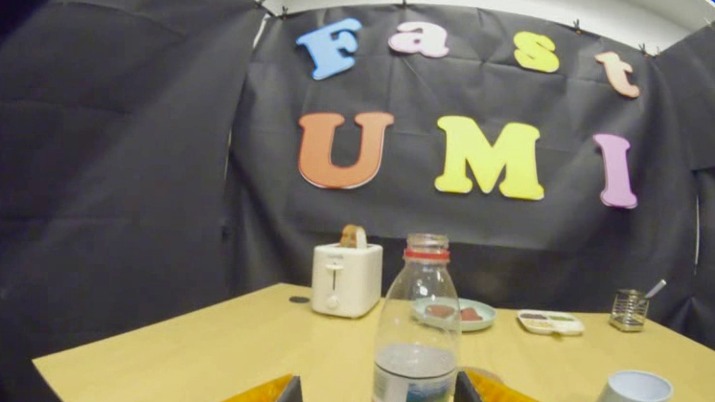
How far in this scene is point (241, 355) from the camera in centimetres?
37.9

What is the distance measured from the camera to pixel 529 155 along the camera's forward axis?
0.886m

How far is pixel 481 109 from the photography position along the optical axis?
37.53 inches

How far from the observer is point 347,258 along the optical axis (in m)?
0.617

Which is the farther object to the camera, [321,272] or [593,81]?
[593,81]

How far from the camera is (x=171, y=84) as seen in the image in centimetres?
83.9

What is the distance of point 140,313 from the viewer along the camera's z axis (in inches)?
27.41

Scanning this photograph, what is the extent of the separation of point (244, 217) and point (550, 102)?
114.8 cm

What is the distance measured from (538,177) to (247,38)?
4.122 feet

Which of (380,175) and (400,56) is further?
(400,56)

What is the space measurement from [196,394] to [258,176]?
0.819m

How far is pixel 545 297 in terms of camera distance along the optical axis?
2.566 ft

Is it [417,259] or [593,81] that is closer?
[417,259]

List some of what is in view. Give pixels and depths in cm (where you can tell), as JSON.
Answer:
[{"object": "glass jar", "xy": [627, 309]}, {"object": "white toaster", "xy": [346, 279], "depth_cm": 61.2}, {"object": "pale green plate", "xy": [460, 314]}, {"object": "small white tray", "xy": [550, 322], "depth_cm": 55.0}, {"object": "clear plastic bottle", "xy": [414, 363]}, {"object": "wooden table", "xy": [188, 354], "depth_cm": 35.3}]

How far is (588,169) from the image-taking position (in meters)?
0.832

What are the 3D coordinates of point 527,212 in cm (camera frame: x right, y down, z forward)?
(50.4, 1.8, 84.4)

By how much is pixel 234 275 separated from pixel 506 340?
84.9cm

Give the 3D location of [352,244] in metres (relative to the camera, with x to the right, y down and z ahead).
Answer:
(-0.012, 0.112, 0.702)
